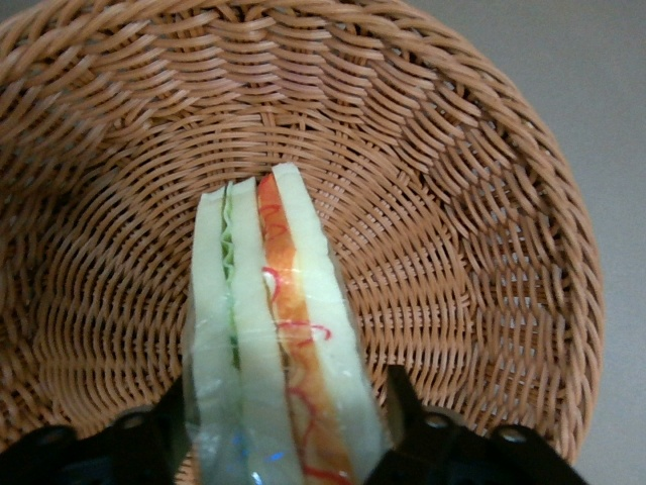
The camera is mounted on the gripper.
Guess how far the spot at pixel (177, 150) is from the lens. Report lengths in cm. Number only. 18.3
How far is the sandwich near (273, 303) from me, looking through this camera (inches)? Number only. 5.0
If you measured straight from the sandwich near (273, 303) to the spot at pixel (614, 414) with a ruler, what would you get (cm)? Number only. 22.5
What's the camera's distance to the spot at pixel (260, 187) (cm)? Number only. 16.7
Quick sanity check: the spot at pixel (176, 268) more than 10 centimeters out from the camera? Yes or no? Yes
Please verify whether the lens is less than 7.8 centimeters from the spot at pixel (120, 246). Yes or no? No
